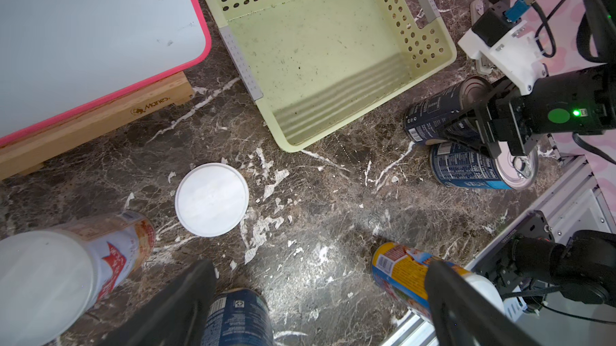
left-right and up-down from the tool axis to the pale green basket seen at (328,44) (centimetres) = right 1.4 / up 5.3
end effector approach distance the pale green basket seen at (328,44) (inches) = 13.1
